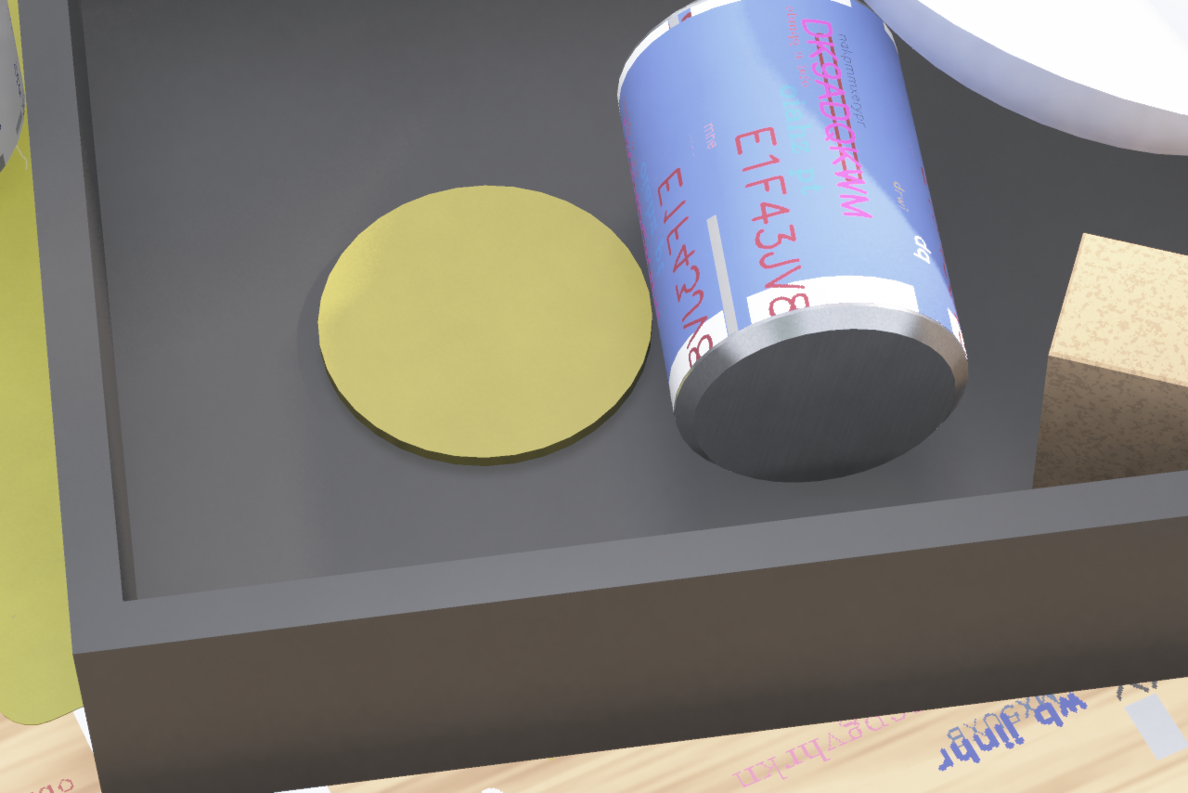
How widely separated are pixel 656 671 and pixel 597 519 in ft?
0.239

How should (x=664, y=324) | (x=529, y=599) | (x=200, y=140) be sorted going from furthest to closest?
(x=200, y=140) → (x=664, y=324) → (x=529, y=599)

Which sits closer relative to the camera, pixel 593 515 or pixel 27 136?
pixel 593 515

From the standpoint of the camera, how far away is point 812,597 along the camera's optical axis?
3.462 ft

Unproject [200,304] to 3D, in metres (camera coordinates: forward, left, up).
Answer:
(1.176, 0.104, 0.024)

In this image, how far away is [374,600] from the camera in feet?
3.405

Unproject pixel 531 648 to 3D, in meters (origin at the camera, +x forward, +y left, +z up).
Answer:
(1.056, 0.015, -0.060)

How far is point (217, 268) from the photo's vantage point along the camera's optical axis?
1.182m

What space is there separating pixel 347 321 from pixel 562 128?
0.087 metres

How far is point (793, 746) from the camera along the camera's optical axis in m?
1.101

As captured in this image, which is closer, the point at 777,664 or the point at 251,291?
the point at 777,664

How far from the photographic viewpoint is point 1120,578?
106.7 cm

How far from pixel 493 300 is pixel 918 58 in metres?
0.142

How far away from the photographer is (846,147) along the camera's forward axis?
1.112 m

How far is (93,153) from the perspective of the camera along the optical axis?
1190 mm

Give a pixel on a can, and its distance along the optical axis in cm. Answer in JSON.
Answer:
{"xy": [790, 238], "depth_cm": 109.3}

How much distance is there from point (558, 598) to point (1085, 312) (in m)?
0.151

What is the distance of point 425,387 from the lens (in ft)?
3.788
